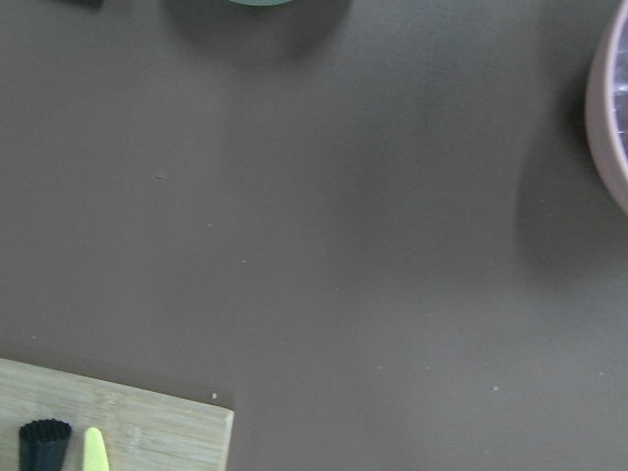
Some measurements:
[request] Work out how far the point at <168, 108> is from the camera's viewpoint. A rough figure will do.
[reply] 36 cm.
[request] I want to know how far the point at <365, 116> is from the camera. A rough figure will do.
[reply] 35 cm.
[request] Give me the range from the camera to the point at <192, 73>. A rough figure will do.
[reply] 36 cm.
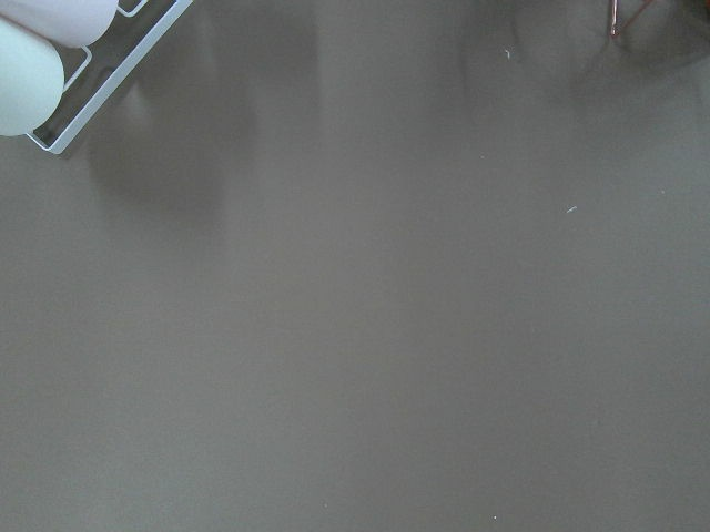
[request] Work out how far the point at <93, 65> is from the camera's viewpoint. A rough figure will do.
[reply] 44 cm.
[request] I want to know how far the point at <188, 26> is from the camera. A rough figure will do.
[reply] 43 cm.
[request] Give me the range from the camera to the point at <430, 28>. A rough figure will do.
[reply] 42 cm.
